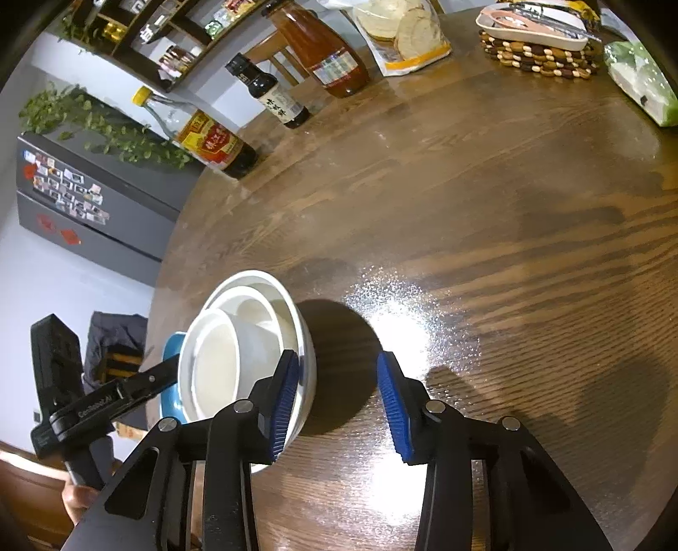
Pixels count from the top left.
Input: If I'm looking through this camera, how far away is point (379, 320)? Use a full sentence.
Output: In camera coordinates, point (379, 320) has a depth of 17.4 cm.
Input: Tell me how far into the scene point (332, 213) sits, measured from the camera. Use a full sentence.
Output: Measured from the camera, point (332, 213) is 23.3 cm away.
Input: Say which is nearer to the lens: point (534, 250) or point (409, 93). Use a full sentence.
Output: In the depth comparison of point (534, 250) and point (409, 93), the closer one is point (534, 250).
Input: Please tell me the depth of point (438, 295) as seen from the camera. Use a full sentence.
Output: From where the picture was taken, point (438, 295) is about 15.5 cm away.
